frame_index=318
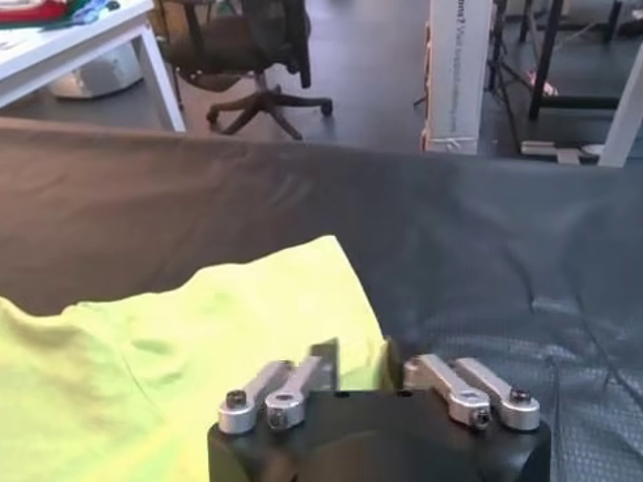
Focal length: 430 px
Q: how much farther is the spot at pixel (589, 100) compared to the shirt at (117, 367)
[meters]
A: 1.67 m
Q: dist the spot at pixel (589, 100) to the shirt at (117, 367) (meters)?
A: 2.25 m
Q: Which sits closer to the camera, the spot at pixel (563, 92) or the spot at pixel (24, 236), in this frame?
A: the spot at pixel (24, 236)
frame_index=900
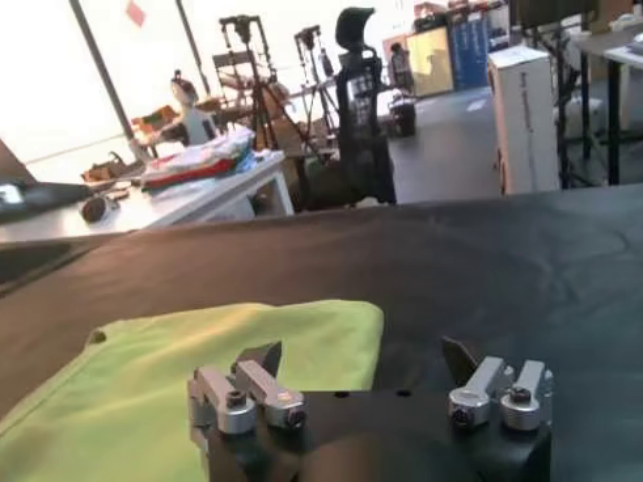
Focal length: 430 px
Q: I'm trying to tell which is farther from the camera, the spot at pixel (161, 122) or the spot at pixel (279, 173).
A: the spot at pixel (161, 122)
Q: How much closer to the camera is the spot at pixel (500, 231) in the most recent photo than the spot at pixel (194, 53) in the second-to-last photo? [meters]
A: 1.25 m
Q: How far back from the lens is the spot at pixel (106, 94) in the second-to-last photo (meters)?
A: 2.55 m
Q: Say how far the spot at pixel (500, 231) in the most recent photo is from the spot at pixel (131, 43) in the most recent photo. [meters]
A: 4.91 m
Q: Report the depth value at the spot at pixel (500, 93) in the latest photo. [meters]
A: 1.03 m
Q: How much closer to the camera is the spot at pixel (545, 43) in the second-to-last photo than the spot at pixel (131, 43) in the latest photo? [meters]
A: 2.72 m
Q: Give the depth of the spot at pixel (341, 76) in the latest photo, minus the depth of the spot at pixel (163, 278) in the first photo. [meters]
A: 1.50 m
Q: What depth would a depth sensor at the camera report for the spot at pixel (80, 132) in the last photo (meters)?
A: 3.99 m
